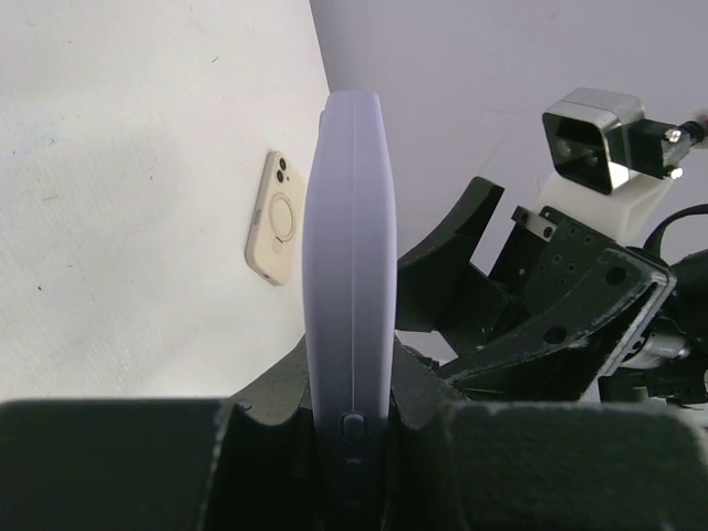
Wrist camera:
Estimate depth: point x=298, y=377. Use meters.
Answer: Depth: 0.090 m.
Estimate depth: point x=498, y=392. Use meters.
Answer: Depth: 0.191 m.
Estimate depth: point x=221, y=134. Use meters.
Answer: Depth: 0.420 m.
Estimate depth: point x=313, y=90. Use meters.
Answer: Depth: 0.622 m.
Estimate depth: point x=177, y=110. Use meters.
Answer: Depth: 0.366 m.
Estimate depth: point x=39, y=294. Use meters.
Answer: Depth: 0.252 m.
